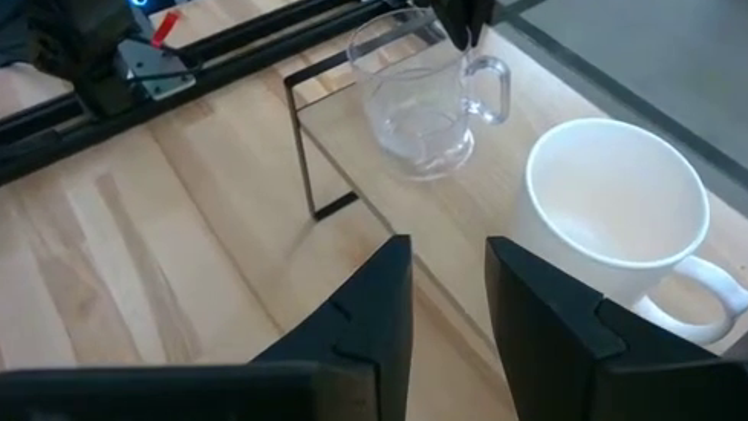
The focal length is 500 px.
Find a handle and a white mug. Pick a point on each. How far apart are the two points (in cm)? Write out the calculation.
Handle: at (733, 296), depth ≈ 21.6 cm
White mug: at (611, 213), depth ≈ 28.1 cm
Difference in the image plane ≈ 4.2 cm
Depth difference = 28.1 - 21.6 = 6.5 cm
Total distance = √(difference in the image plane² + depth difference²) = √(4.2² + 6.5²) = 7.7 cm
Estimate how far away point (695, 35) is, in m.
2.222
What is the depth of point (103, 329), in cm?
42.1
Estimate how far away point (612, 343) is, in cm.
6.4
